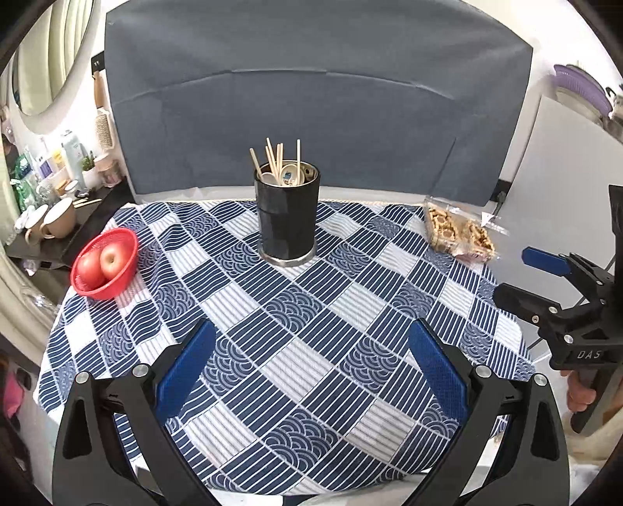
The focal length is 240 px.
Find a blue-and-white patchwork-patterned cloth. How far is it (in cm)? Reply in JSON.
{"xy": [312, 396], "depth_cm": 27.9}
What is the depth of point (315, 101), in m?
0.461
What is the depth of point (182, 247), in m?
0.452
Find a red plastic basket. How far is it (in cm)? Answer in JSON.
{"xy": [124, 236], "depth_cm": 39.1}
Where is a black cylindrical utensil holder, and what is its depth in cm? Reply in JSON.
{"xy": [286, 209], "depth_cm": 35.7}
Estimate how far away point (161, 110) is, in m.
0.435
